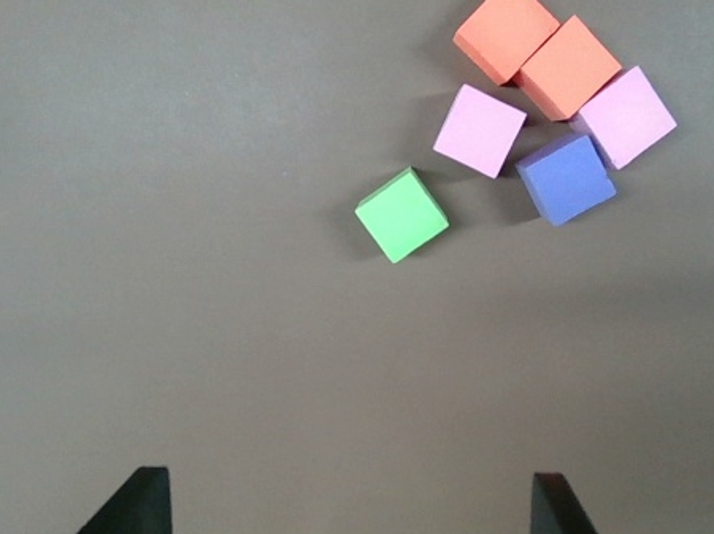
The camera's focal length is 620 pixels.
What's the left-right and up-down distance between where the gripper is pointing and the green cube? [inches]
right: 0.8 inches; up: 3.1 inches
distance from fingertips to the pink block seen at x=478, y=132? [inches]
~16.2 inches
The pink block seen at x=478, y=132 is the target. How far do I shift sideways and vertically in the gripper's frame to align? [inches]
right: 3.3 inches; up: 5.9 inches
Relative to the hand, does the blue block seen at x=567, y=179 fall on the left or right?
right
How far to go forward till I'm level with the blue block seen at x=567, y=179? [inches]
~14.9 inches
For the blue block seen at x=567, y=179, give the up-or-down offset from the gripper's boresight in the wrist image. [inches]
up: 4.3 inches
